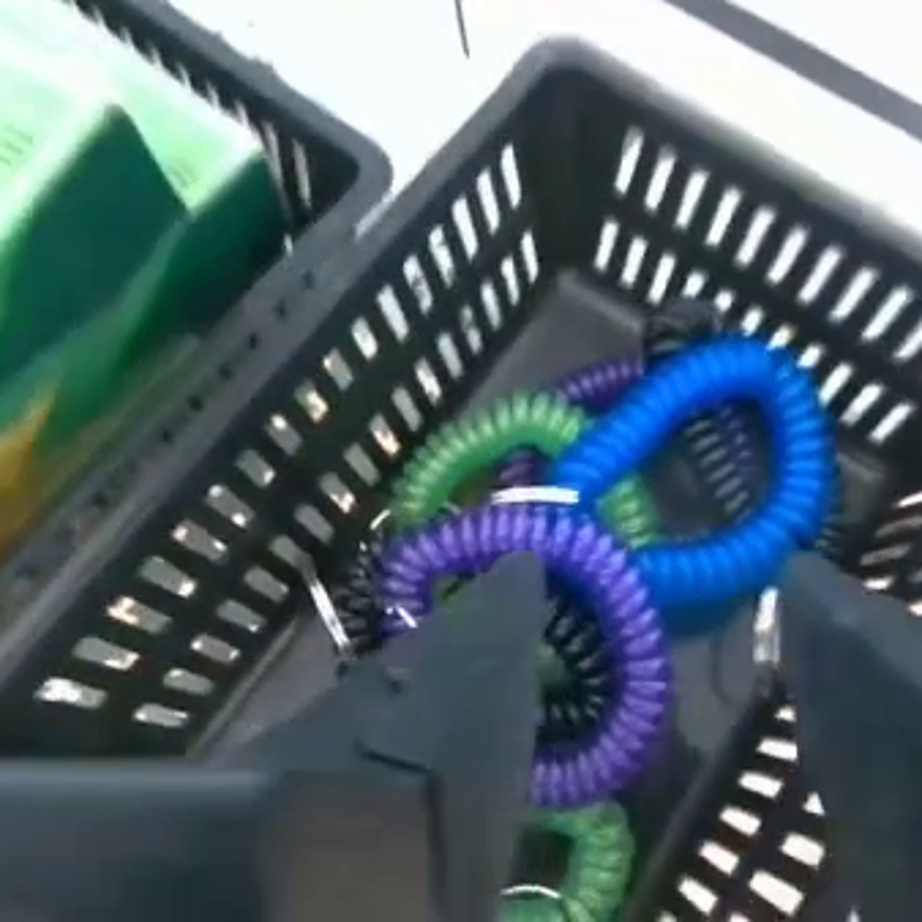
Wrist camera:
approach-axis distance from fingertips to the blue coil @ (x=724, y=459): 5.6 centimetres
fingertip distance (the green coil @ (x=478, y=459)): 6.7 centimetres
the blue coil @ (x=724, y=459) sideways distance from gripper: 1.3 centimetres to the right
